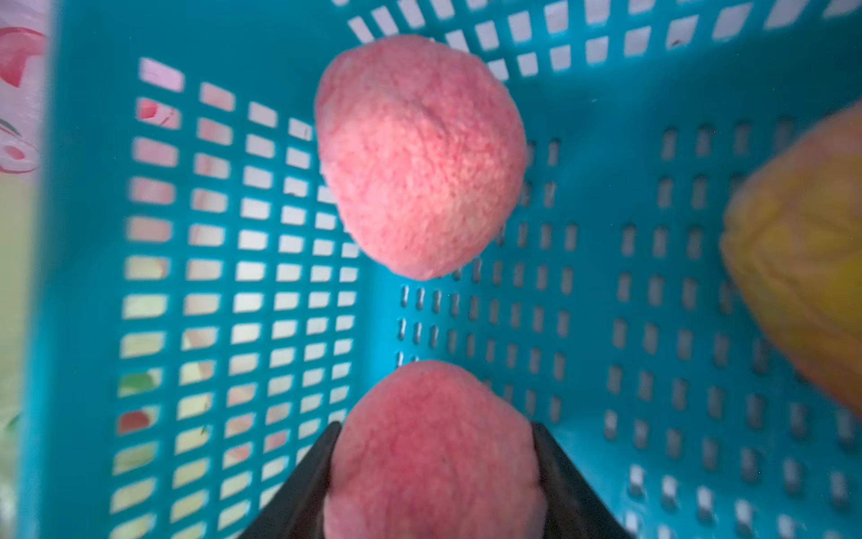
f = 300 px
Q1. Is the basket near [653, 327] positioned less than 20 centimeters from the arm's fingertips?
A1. yep

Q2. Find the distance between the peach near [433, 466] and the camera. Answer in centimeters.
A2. about 6.8 centimeters

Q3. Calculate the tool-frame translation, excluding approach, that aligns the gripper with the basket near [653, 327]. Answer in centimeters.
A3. right: 7.3 centimeters, up: 2.6 centimeters

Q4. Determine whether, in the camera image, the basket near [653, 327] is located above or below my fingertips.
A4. above

